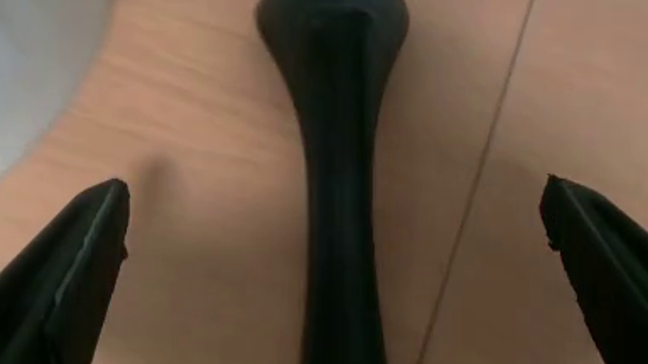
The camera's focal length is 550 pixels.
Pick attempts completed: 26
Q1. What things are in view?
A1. A long black object, two dark gripper fingers, a light wood-look surface and part of something pale grey at the top left.

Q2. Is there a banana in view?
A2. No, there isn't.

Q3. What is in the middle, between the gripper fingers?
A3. It is a long black object with a wider, rounded top end.

Q4. Check whether the distance from the camera to the point at pixel (334, 208) exceeds 30 centimeters. Return a boolean.
A4. false

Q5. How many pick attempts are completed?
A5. 26 pick attempts.

